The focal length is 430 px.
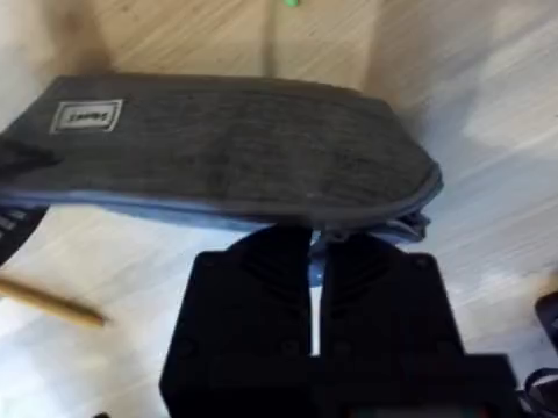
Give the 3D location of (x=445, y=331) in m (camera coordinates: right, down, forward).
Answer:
(0.048, 0.035, 0.119)

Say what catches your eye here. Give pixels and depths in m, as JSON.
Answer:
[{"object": "yellow-tan pen", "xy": [41, 301], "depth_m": 0.360}, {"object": "pouch", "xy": [227, 145], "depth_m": 0.200}]

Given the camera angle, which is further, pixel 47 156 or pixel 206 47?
pixel 206 47

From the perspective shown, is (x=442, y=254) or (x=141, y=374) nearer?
(x=442, y=254)

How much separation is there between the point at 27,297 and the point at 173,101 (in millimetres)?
230

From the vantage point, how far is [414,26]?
223 millimetres

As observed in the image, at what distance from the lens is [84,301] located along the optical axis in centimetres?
35.6

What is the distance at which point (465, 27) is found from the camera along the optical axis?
217 mm

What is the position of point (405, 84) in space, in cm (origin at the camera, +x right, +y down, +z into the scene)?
(7.1, -7.1, 23.5)

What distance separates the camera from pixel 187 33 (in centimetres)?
25.3

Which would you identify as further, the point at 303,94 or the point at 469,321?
the point at 469,321

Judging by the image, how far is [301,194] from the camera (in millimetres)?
191

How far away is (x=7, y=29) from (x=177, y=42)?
113 millimetres

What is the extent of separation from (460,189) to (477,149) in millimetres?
26

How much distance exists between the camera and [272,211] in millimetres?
187

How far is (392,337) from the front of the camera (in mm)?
119

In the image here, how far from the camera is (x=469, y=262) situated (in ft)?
0.872

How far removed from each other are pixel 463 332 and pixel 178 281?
0.682ft
